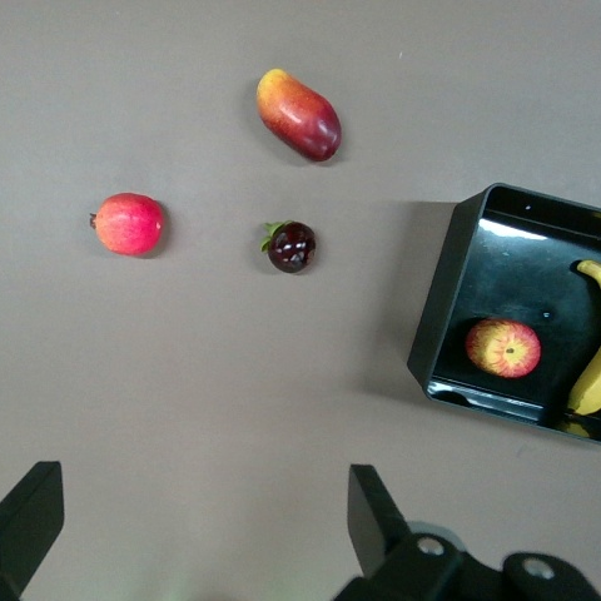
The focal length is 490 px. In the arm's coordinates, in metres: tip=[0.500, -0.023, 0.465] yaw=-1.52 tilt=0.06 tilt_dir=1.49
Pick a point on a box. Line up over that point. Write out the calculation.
Box: at (442, 313)
Where the gripper would land: (248, 324)
Offset right in the image ≈ 0.218 m
Offset up in the image ≈ 0.019 m
Image right, in the arm's axes = (cos(yaw), sin(yaw)) = (cos(-1.52), sin(-1.52)) = (0.051, -0.999)
Image up, in the arm's axes = (-sin(yaw), cos(yaw)) = (0.999, 0.051)
Move = offset right × image right + offset up × image up = 0.218 × (0.051, -0.999) + 0.019 × (0.999, 0.051) = (0.030, -0.217) m
New position = tip + move = (0.500, -0.023) + (0.030, -0.217) = (0.530, -0.240) m
Length of the move = √(0.030² + (-0.217)²) = 0.219 m
Lined up already (within 0.02 m)? 0.219 ≥ 0.02, so no
